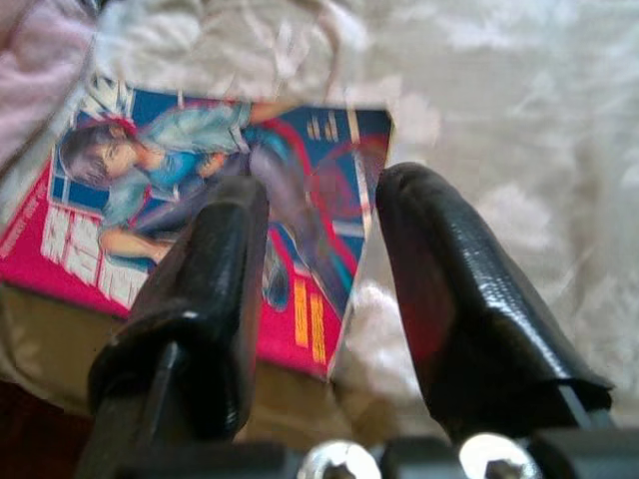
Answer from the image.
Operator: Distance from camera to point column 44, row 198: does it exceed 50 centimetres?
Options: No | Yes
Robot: No
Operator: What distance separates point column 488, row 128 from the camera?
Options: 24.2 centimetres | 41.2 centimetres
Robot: 24.2 centimetres
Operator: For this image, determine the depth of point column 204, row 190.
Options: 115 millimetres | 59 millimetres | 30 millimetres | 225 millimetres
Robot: 225 millimetres
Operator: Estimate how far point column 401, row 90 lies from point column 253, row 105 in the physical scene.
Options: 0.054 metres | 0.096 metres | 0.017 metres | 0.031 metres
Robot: 0.096 metres
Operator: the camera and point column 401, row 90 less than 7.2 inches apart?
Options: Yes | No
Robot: No
